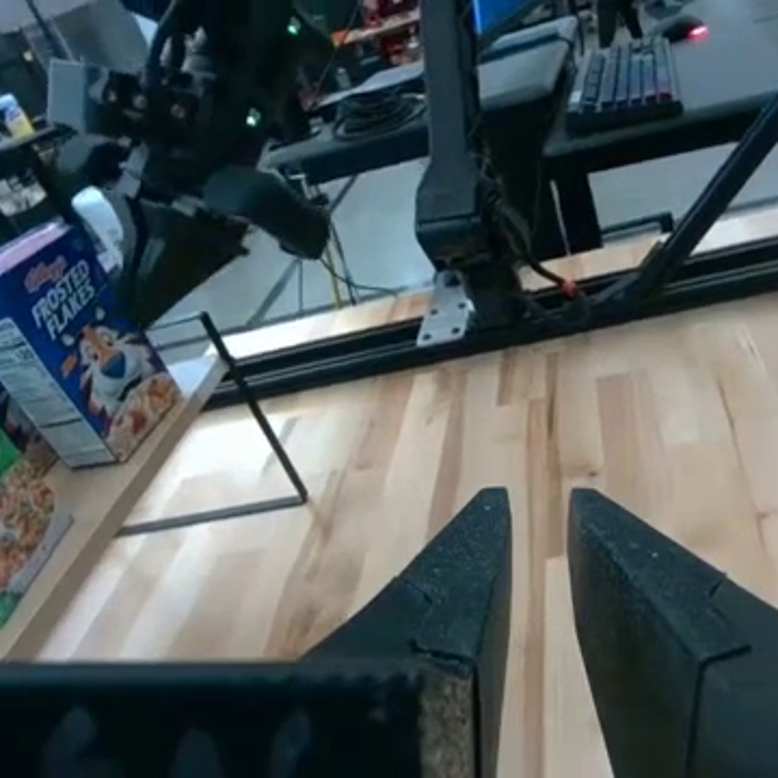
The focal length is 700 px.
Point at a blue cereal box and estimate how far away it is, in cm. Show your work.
Position in the image: (72, 359)
Opposite edges: (9, 394), (115, 309)
Span in pixels = √((115 - 9)² + (394 - 309)²) = 136 px
Physical span ≈ 7.3 cm
Distance = focal length × physical span / span in pixels = 700 × 7.3 / 136 = 37.6 cm
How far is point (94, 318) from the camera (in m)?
0.398
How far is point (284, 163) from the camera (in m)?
1.092
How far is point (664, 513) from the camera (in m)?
0.454
